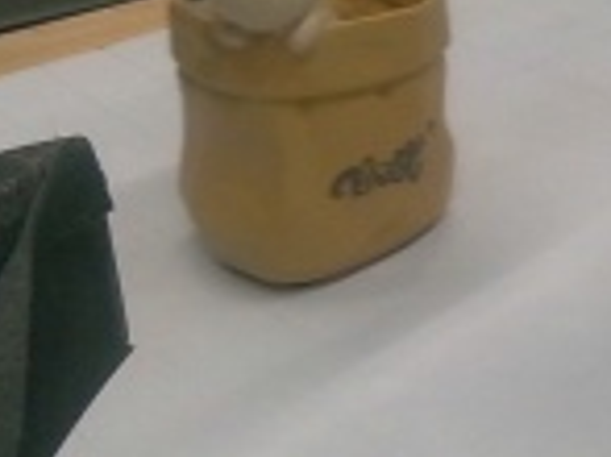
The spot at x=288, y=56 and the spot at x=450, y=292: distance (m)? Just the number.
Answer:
0.083
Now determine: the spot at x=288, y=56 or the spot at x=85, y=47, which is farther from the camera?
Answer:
spot at x=85, y=47
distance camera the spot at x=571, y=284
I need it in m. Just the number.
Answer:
0.259
